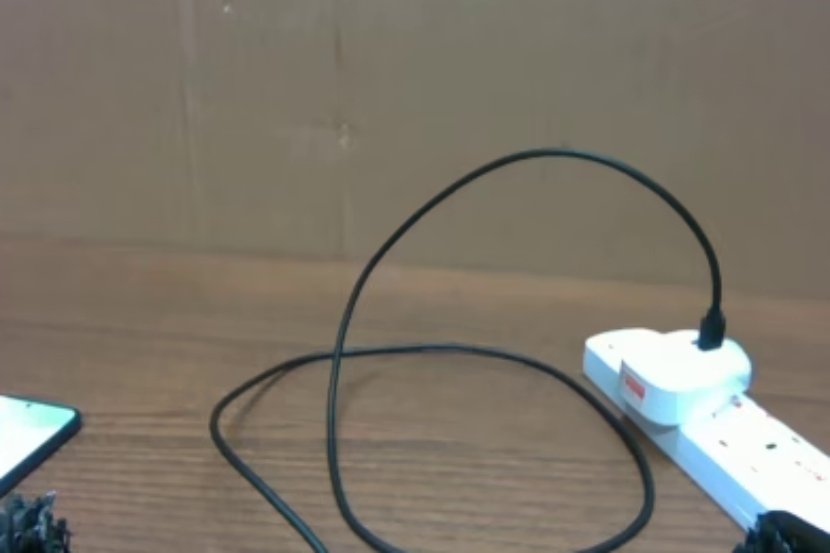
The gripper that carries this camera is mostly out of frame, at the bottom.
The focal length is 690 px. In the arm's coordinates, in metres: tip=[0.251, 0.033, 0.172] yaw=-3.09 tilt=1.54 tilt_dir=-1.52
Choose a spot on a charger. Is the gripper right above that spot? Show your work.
Charger: at (560, 154)
Going straight down, the gripper lands: below the picture
Error right in the picture ~ 0.085 m
Error up in the picture ~ 0.338 m
Picture right, in the arm's axes = (cos(yaw), sin(yaw)) = (cos(-3.09), sin(-3.09)) = (-0.999, -0.052)
Picture up, in the arm's axes = (-sin(yaw), cos(yaw)) = (0.052, -0.999)
Move = error right * picture right + error up * picture up = 0.085 * (-0.999, -0.052) + 0.338 * (0.052, -0.999) = (-0.067, -0.342) m
New position = tip + move = (0.251, 0.033) + (-0.067, -0.342) = (0.184, -0.309) m
Distance to move = sqrt((-0.067)**2 + (-0.342)**2) = 0.349 m
Lined up (within 0.02 m)? 0.349 >= 0.02, so no
